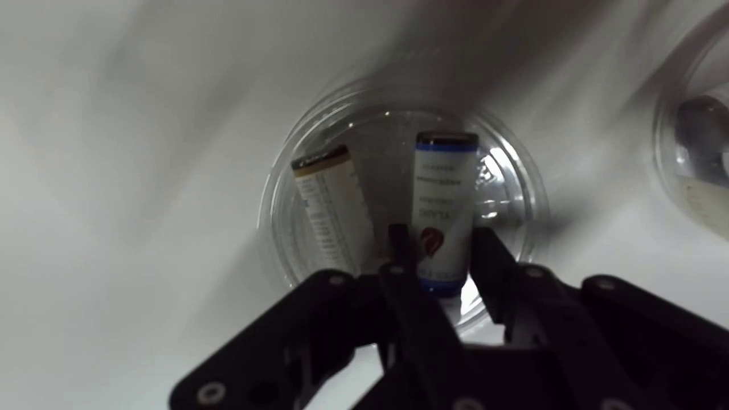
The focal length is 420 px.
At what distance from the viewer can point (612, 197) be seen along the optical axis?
0.593ft

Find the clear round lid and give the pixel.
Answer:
(527,191)

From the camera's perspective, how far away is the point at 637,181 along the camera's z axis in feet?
0.586

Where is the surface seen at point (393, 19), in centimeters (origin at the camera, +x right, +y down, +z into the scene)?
(1.1, -7.7, 17.2)

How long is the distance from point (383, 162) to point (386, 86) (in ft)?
0.106

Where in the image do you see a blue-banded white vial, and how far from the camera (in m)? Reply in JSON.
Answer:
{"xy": [445, 188], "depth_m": 0.147}

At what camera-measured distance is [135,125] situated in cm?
18.9

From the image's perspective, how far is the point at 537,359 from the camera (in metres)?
0.093

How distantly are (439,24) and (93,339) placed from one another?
22.6 cm

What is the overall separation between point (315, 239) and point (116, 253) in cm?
9.8

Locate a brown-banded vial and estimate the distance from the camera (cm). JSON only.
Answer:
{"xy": [334, 208], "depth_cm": 16.4}

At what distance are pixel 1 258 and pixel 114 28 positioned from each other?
12.9 centimetres

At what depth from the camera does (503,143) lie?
18.0 centimetres

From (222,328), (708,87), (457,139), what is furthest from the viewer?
(222,328)

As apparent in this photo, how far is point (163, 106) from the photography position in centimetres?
18.6

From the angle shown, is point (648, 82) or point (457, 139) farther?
point (648, 82)

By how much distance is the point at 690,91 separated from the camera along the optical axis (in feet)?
0.556

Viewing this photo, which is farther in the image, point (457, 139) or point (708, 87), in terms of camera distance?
point (708, 87)

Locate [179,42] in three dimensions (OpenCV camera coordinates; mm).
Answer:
(-80, -71, 180)

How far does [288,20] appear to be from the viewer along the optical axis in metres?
0.175
